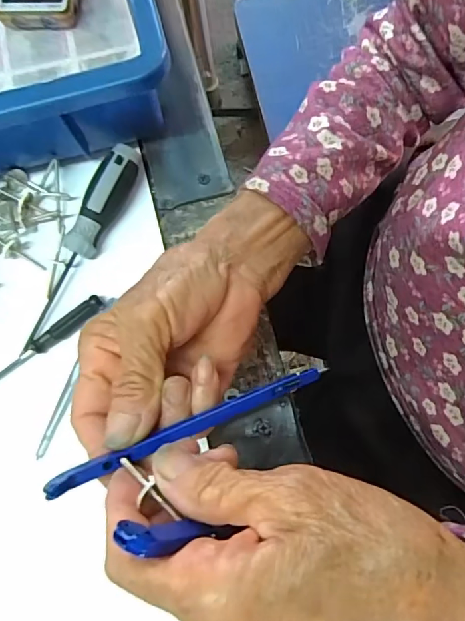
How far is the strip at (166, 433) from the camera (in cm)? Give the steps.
Edges: (42, 492), (320, 370)
Real size parallel to the image plane ≈ 12.5 cm
Apparent size = √((320 − 42)² + (492 − 370)²) = 304 px
Focal length ≈ 480 px
Depth = focal length × real size ÷ apparent size = 480 × 12.5 ÷ 304 = 19.7 cm
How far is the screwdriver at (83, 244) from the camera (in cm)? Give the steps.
Edges: (128, 144), (27, 351)
Real size parallel to the image plane ≈ 14.6 cm
Apparent size = √((128 − 27)² + (351 − 144)²) = 230 px
Depth = focal length × real size ÷ apparent size = 480 × 14.6 ÷ 230 = 30.5 cm
